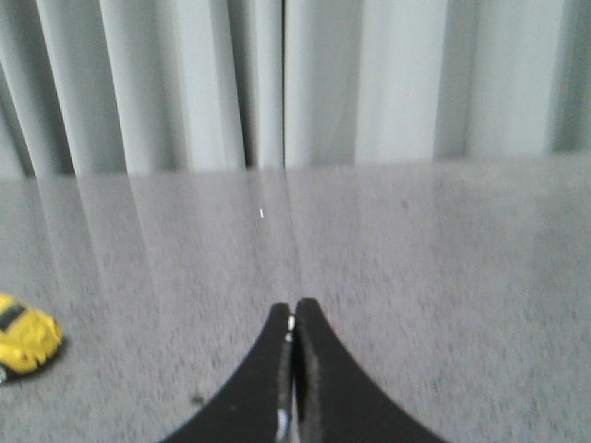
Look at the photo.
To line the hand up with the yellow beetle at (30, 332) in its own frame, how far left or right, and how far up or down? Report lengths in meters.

0.161 meters to the left, 0.095 meters down

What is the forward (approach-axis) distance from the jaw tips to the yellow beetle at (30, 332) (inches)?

5.4 inches

